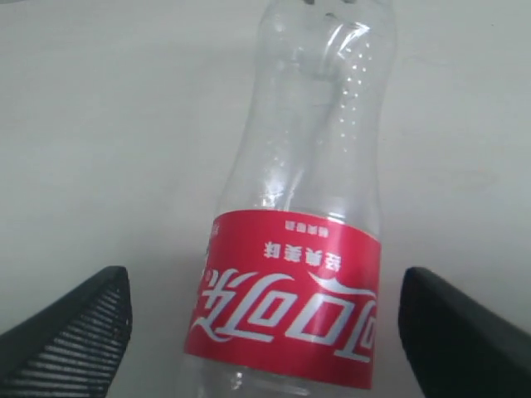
Getting the TCP in line with the bottle at (290,308) takes 0.6 centimetres right and 0.2 centimetres down.
